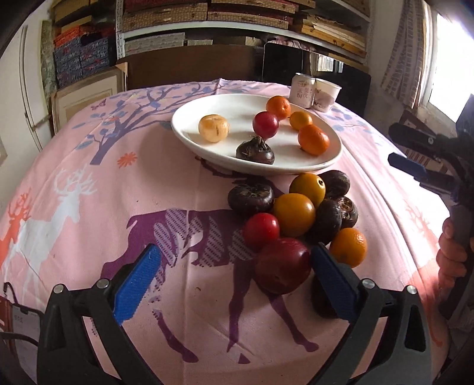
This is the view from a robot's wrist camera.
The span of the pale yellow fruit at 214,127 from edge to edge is 4.0 cm.
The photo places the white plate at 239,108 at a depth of 32.9 cm.
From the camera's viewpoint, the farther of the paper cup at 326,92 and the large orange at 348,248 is the paper cup.
